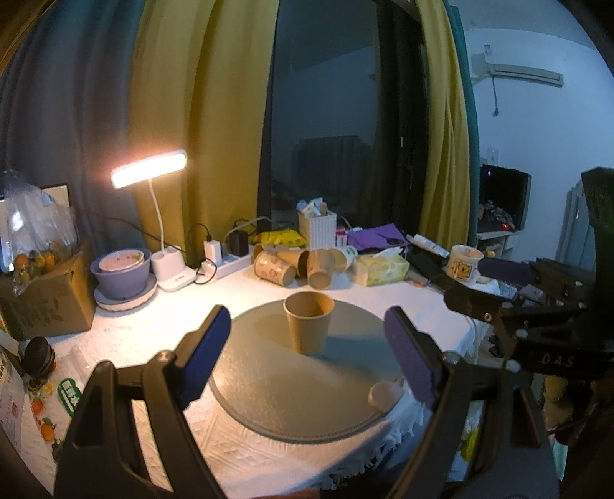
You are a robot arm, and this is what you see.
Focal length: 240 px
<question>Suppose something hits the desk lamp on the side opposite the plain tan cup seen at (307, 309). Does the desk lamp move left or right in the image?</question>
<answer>right</answer>
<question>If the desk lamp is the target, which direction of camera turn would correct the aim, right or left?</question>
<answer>left</answer>
